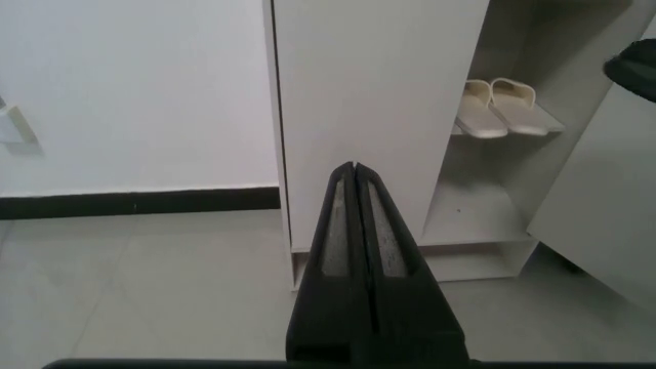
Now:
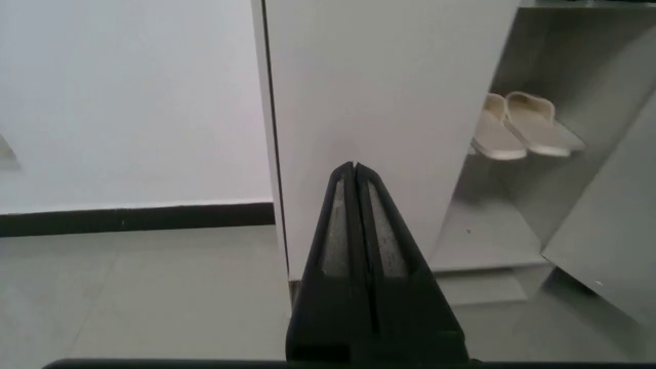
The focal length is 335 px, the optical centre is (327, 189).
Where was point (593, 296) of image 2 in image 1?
[580, 272]
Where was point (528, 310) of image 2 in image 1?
[515, 284]
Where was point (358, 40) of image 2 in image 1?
[353, 26]
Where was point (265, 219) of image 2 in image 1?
[271, 204]
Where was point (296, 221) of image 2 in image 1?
[299, 193]
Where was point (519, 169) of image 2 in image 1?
[504, 150]
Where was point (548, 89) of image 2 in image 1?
[531, 77]
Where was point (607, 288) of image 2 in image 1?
[583, 257]
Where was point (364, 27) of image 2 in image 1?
[358, 14]
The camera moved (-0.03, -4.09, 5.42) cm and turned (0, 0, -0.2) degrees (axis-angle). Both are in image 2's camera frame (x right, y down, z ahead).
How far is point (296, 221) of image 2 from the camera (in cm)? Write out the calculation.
Same point in image 1: (299, 193)
Lens distortion: small
With the camera's turn undone = (299, 193) rotated by (0, 0, 0.2) degrees = (299, 193)
Disparity in y = 193 - 221 = -28 px
Pixels from centre = 193 - 189 = 4 px
Depth = (focal length · move down - pixels from centre · move ahead) / disparity = (335 · (-4.09) - 4 · 5.42) / (-28) = (-1370.15 - 21.68) / (-28) = -1391.83 / (-28) = 49.7 cm
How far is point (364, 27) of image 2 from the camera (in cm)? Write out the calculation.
Same point in image 1: (358, 14)
Lens distortion: small
With the camera's turn undone = (358, 14) rotated by (0, 0, 0.2) degrees = (359, 14)
Disparity in y = 14 - 27 = -13 px
Pixels from centre = 14 - 189 = -175 px
Depth = (focal length · move down - pixels from centre · move ahead) / disparity = (335 · (-4.09) - (-175) · 5.42) / (-13) = (-1370.15 - (-948.5)) / (-13) = -421.65 / (-13) = 32.4 cm
